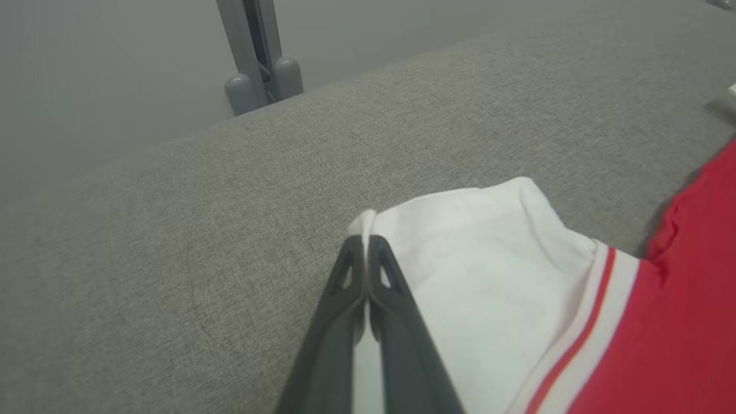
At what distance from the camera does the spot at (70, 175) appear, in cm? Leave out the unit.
42.6
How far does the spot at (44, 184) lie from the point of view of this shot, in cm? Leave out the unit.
41.4
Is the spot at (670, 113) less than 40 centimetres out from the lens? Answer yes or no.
yes
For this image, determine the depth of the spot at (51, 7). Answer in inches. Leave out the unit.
12.3
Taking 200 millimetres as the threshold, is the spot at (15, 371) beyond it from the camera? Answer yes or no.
no
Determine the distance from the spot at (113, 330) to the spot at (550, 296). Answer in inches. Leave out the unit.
7.0
